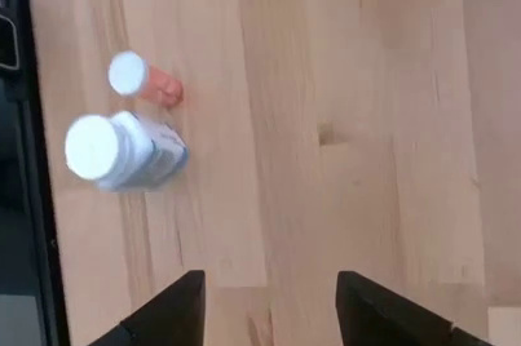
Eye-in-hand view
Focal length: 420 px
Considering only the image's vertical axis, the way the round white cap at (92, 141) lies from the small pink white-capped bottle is down.
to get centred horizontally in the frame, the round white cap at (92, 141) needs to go right.
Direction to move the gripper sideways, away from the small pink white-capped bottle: right.
